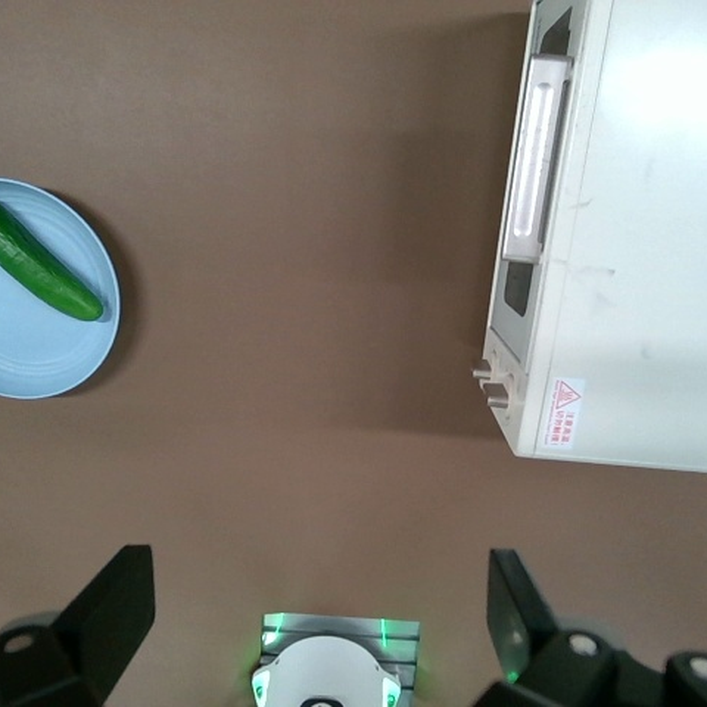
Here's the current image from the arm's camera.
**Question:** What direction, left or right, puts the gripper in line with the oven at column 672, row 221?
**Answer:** right

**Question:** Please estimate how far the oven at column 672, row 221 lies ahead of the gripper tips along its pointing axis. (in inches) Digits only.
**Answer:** 9.2

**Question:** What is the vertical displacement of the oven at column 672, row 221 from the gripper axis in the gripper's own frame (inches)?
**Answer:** up 4.4

